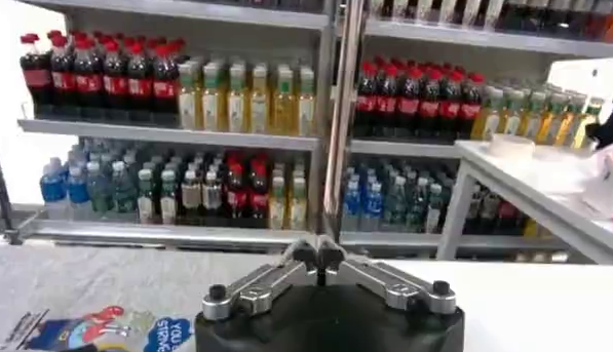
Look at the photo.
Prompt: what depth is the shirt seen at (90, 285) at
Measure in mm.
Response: approx. 299 millimeters

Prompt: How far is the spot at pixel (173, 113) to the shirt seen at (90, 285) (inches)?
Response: approx. 33.3 inches

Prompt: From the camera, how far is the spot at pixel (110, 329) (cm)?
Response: approx. 25.7 centimeters

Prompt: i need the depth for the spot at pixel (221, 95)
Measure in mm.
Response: approx. 1043 millimeters

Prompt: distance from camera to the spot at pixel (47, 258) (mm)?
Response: approx. 328 millimeters

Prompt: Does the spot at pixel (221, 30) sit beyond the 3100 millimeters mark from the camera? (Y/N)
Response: N

